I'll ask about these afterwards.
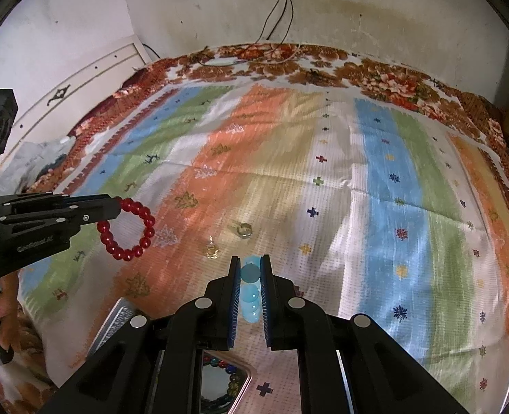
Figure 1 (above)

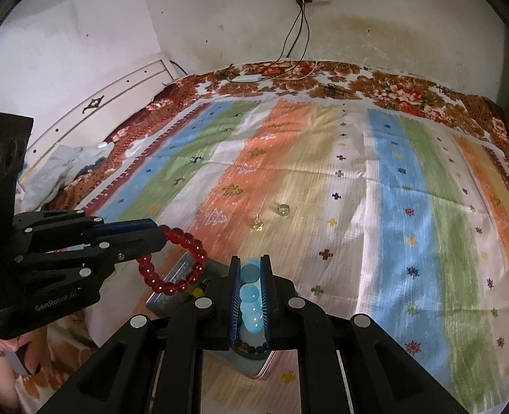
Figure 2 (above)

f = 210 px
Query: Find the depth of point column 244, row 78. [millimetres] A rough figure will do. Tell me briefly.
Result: 913mm.
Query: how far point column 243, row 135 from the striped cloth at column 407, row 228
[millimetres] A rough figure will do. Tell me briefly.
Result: It comes to 451mm.
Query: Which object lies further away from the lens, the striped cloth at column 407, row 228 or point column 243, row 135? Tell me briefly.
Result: Point column 243, row 135, by depth.
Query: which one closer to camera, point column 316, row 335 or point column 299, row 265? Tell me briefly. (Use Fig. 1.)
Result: Should be point column 316, row 335.
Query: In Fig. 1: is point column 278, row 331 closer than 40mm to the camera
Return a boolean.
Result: False
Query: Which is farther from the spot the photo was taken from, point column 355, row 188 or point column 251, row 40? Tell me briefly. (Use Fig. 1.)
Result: Point column 251, row 40 is the farther one.
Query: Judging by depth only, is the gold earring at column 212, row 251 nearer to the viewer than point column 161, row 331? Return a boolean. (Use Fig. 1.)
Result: False
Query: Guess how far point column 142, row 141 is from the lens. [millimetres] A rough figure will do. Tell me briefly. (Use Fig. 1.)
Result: Roughly 453mm from the viewpoint.
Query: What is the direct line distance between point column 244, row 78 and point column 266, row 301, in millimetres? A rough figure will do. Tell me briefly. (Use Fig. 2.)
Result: It's about 1077mm.
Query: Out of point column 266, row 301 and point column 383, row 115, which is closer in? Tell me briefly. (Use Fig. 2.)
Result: Point column 266, row 301, it seems.
